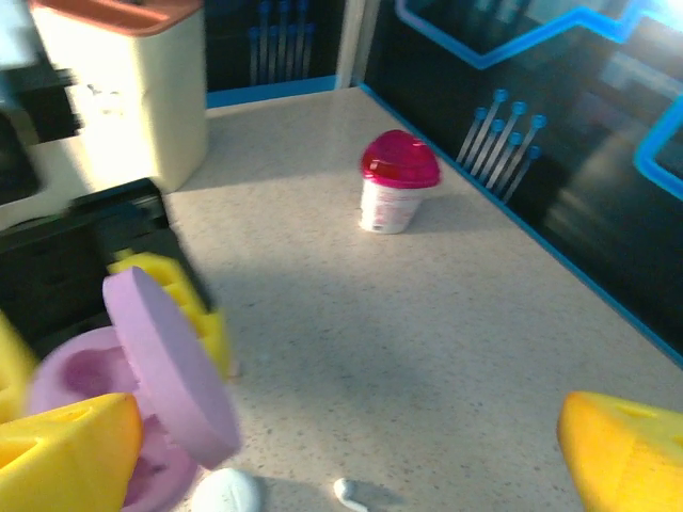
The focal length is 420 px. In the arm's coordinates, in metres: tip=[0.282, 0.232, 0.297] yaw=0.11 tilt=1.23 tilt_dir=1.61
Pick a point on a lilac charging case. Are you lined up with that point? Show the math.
Lilac charging case: pixel (151, 356)
Spot straight below the gripper: below the picture
Error right in the picture ≈ -0.046 m
Error up in the picture ≈ 0.010 m
Picture right, in the arm's axes = (cos(yaw), sin(yaw)) = (cos(0.11), sin(0.11)) = (0.994, 0.110)
Picture up, in the arm's axes = (-sin(yaw), cos(yaw)) = (-0.110, 0.994)
Move = error right × picture right + error up × picture up = -0.046 × (0.994, 0.110) + 0.010 × (-0.110, 0.994) = (-0.047, 0.005) m
Target = tip + move = (0.282, 0.232) + (-0.047, 0.005) = (0.235, 0.237) m
Length of the move = √((-0.047)² + 0.005²) = 0.047 m
Lined up (within 0.02 m)? 0.047 ≥ 0.02, so no
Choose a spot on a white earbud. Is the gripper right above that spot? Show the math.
White earbud: pixel (343, 485)
Spot straight below the gripper: below the picture
Error right in the picture ≈ 0.046 m
Error up in the picture ≈ 0.060 m
Picture right, in the arm's axes = (cos(yaw), sin(yaw)) = (cos(0.11), sin(0.11)) = (0.994, 0.110)
Picture up, in the arm's axes = (-sin(yaw), cos(yaw)) = (-0.110, 0.994)
Move = error right × picture right + error up × picture up = 0.046 × (0.994, 0.110) + 0.060 × (-0.110, 0.994) = (0.039, 0.065) m
Target = tip + move = (0.282, 0.232) + (0.039, 0.065) = (0.321, 0.297) m
Length of the move = √(0.039² + 0.065²) = 0.076 m
Lined up (within 0.02 m)? 0.076 ≥ 0.02, so no
